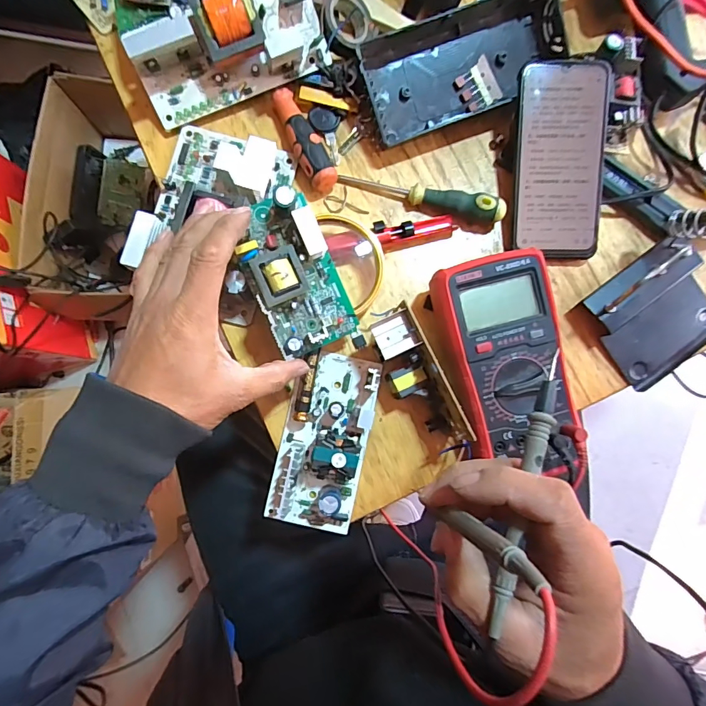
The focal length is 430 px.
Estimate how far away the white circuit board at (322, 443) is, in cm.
35.0
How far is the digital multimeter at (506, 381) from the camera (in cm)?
35.0
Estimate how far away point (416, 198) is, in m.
0.373
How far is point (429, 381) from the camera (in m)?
0.330
